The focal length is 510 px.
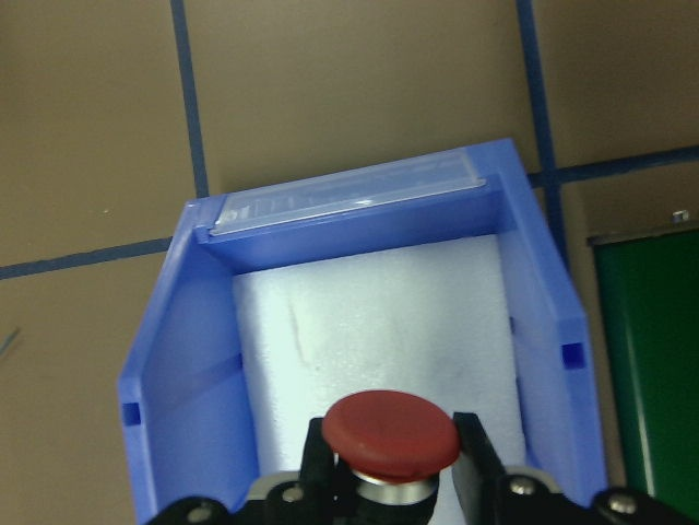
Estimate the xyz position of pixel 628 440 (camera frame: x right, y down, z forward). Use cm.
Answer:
(14.9, 9.7, 27.4)

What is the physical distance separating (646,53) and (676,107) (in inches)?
1.61

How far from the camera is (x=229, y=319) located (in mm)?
332

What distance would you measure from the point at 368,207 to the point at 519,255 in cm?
8.6

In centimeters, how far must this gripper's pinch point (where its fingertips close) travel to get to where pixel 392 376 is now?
16.2

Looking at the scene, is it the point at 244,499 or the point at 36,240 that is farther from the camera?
the point at 36,240

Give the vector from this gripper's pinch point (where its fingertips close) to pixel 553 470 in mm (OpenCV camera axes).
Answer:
(85, 44, 86)

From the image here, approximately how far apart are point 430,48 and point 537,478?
30.3cm

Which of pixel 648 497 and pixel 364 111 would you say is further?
pixel 364 111

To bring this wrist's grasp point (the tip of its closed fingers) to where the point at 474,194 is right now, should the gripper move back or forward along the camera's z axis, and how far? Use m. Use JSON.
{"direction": "forward", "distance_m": 0.114}

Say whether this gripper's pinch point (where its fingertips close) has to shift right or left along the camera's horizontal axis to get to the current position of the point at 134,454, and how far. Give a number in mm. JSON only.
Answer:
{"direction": "left", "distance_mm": 117}

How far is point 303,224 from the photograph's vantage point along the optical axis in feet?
0.97

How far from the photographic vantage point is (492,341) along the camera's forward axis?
311 millimetres

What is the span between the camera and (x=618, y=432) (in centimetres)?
28.3

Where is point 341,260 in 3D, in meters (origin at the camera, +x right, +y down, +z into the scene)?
(-0.008, 0.000, 0.328)

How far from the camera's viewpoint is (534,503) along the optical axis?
0.11m

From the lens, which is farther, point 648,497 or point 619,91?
point 619,91

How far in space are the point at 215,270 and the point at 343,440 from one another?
0.691 ft

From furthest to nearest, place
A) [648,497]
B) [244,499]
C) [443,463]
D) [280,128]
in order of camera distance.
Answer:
[280,128], [244,499], [443,463], [648,497]

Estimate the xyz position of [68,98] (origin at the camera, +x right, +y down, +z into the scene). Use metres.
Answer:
(-0.218, -0.124, 0.384)

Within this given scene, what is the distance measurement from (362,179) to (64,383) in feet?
0.92

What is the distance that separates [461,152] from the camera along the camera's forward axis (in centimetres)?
29.5

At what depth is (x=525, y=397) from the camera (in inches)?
11.35

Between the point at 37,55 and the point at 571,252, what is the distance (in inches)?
16.57

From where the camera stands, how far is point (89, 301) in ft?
1.25

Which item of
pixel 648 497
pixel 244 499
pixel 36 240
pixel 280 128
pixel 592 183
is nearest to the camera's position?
pixel 648 497

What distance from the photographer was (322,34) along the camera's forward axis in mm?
357
